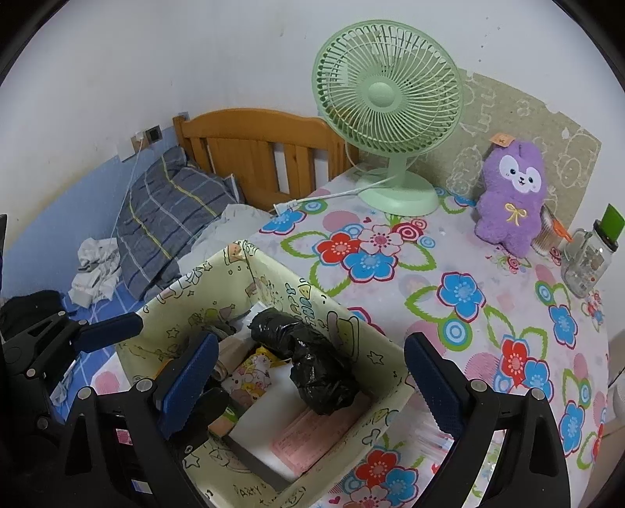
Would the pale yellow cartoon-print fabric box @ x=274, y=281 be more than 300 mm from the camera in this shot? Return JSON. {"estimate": false}
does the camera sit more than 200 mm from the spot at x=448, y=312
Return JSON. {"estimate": true}
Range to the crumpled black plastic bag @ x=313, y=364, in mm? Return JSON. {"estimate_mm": 154}
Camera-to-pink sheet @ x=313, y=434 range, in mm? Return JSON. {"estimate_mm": 152}
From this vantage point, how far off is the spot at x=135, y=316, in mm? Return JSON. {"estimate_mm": 141}
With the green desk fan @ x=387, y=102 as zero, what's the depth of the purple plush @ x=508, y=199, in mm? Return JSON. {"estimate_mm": 51}
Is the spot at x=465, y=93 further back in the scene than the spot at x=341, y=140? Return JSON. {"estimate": false}
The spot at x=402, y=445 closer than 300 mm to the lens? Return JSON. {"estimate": true}
